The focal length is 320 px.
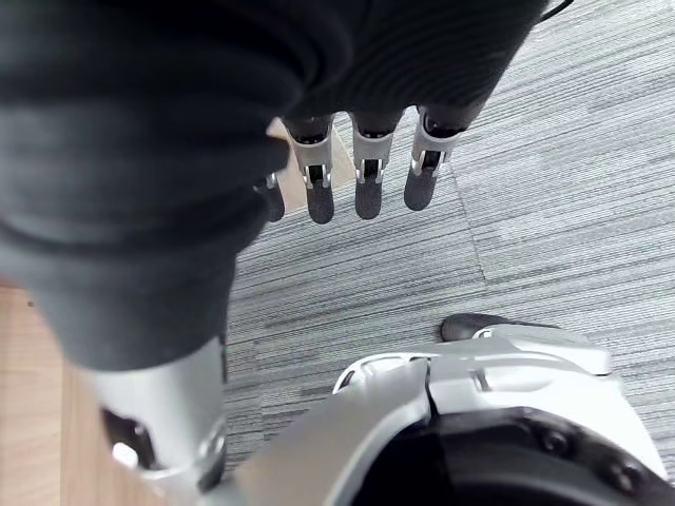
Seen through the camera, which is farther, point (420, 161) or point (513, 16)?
point (420, 161)

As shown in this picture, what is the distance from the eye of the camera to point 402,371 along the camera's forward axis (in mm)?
102

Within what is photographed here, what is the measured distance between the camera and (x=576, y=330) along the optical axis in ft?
1.592

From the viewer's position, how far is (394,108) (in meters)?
0.091

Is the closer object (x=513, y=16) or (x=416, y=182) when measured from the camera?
(x=513, y=16)

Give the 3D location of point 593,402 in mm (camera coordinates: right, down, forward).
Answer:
(88, 45, 105)

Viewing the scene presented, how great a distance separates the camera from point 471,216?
0.556 meters

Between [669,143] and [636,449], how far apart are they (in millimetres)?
603

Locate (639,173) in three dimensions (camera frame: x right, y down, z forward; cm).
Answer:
(48.1, -14.2, 48.8)

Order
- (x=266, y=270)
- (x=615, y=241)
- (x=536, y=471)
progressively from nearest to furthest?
(x=536, y=471), (x=615, y=241), (x=266, y=270)

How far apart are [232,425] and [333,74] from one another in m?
0.719

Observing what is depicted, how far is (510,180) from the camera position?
1.790ft

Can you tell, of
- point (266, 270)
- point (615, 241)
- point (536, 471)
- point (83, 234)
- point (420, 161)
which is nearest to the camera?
point (83, 234)

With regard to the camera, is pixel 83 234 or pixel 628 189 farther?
pixel 628 189

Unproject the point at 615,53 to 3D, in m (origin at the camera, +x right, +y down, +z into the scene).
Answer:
(0.485, -0.358, 0.528)

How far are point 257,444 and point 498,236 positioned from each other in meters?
0.590

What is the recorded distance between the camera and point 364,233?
0.617 metres

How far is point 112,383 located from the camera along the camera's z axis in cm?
6.2

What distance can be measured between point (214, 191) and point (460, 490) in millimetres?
92

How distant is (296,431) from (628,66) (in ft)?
2.501

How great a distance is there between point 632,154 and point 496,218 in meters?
0.219

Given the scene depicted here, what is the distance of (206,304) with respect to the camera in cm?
6.3

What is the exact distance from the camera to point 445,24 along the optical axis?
0.065m
